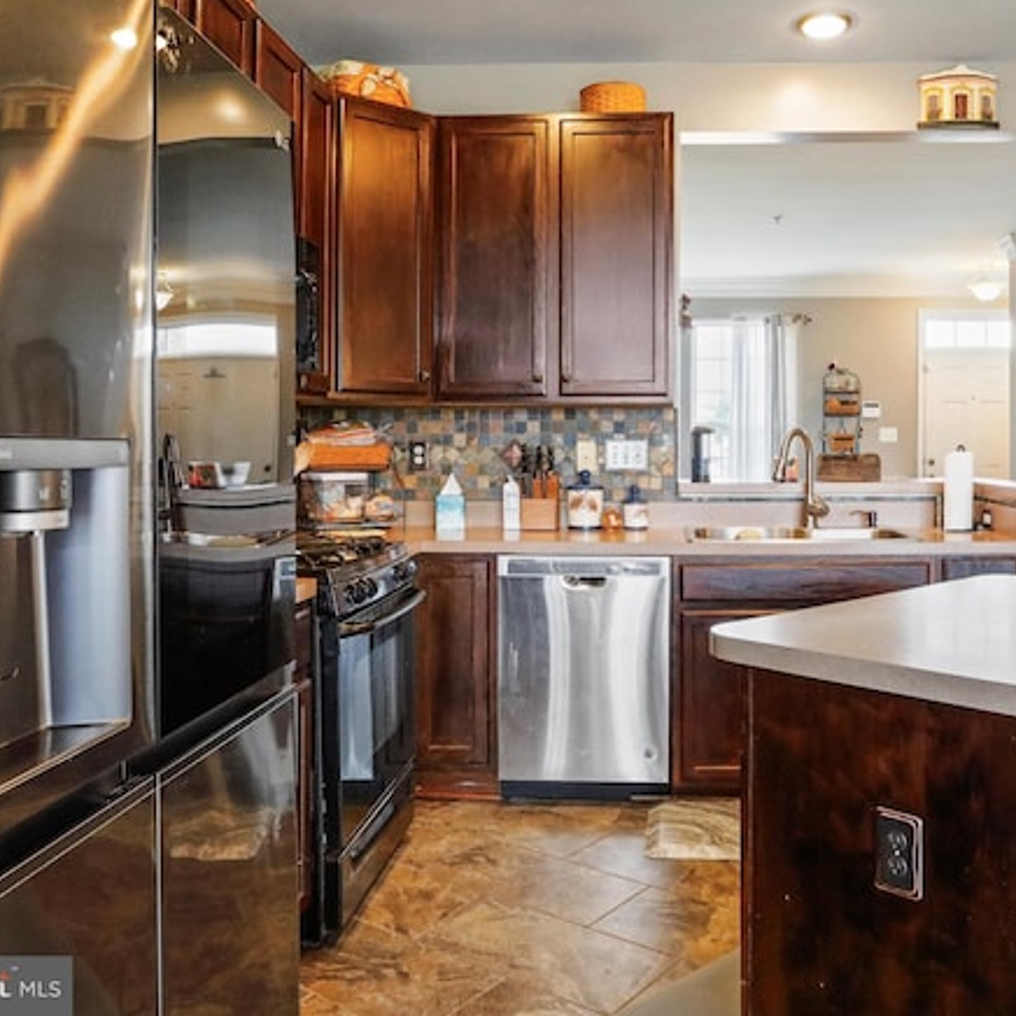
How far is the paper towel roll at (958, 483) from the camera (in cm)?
376.2
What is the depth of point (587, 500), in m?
3.73
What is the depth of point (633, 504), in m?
3.75
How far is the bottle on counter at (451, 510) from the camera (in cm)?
368.2
